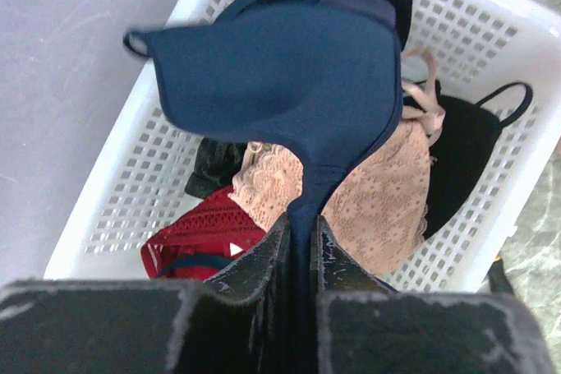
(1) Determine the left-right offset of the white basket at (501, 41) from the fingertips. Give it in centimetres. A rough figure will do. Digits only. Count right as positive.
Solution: 13
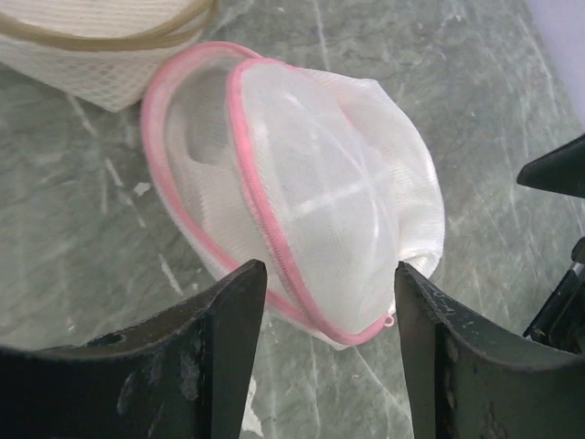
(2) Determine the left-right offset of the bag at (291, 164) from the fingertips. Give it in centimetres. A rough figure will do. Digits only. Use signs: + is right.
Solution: -2
